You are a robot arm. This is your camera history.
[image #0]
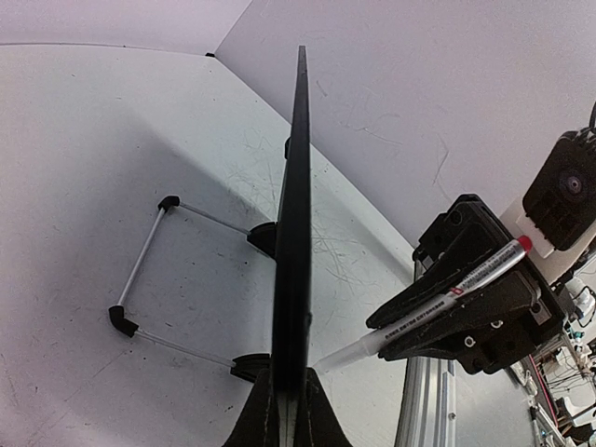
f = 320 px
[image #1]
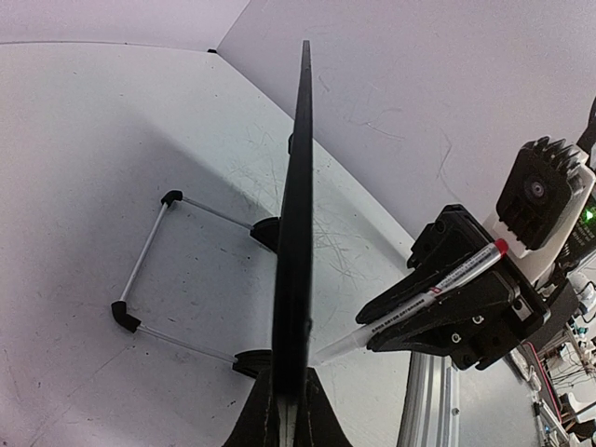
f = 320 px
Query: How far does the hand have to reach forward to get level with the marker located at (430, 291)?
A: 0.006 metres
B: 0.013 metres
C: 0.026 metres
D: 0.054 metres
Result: D
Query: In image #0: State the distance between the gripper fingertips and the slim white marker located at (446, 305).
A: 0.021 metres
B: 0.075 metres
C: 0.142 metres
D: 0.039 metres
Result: B
